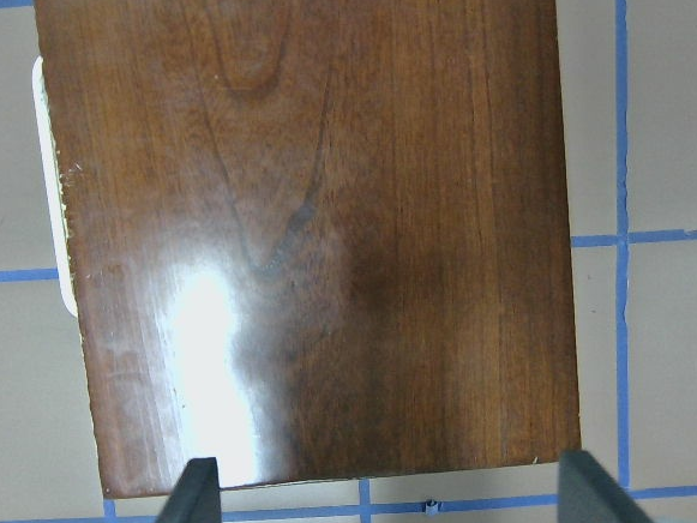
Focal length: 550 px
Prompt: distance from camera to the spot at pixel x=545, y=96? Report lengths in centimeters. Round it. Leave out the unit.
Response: 26

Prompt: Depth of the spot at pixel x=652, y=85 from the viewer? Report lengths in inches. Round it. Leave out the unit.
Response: 19

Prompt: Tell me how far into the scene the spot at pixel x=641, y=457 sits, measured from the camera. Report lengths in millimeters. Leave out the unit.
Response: 514

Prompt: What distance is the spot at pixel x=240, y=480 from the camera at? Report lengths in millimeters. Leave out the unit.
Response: 282

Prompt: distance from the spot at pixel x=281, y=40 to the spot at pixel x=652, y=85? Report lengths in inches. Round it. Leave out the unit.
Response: 15

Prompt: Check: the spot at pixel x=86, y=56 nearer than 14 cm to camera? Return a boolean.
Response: False

